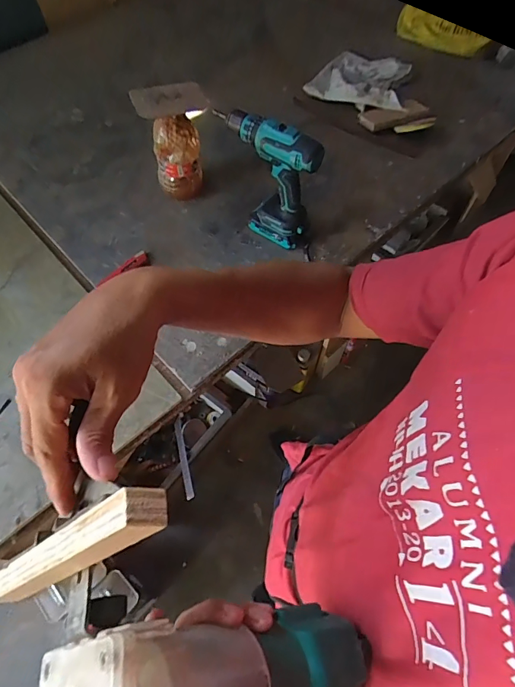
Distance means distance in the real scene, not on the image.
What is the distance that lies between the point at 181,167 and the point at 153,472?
3.118ft

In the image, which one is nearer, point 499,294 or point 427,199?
point 499,294

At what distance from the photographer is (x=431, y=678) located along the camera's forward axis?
25.1 centimetres

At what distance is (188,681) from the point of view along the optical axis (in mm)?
228

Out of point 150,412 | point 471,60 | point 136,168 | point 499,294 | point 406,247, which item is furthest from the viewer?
point 406,247

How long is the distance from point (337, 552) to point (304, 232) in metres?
0.618

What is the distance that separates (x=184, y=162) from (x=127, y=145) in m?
0.207

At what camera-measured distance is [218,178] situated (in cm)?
95.6

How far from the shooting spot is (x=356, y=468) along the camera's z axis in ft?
1.261

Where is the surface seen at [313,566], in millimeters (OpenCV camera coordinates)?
(51, 204, 382)

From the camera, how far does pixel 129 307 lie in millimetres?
272

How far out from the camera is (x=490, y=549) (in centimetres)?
23.3

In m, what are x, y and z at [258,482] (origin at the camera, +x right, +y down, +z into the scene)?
(0.003, 0.474, 1.417)

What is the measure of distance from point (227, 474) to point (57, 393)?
1.209 metres

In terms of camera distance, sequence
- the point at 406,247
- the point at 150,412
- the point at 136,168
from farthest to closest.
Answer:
the point at 406,247, the point at 136,168, the point at 150,412

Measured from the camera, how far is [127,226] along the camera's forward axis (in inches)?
34.02

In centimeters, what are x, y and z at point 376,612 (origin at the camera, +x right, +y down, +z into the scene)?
(9.0, 20.3, 31.4)

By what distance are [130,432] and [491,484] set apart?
0.545 meters

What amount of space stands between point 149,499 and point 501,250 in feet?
0.892

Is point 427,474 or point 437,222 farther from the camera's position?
point 437,222

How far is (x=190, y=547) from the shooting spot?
1.293 meters

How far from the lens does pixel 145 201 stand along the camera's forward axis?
88.7cm

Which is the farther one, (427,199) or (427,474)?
(427,199)
